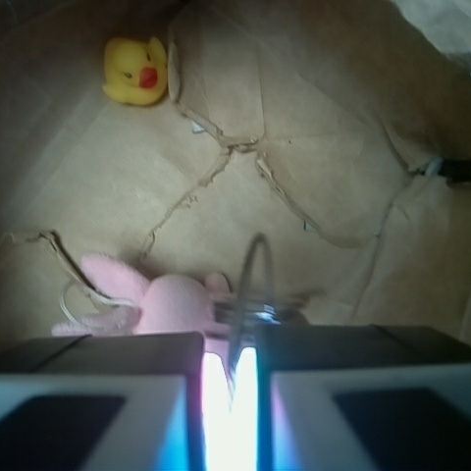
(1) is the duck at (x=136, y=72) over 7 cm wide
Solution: No.
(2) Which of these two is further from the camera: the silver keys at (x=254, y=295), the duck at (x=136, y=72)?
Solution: The silver keys.
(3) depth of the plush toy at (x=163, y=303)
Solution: 13.4 cm.
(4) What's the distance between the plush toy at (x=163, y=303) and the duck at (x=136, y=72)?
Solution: 10.5 cm.
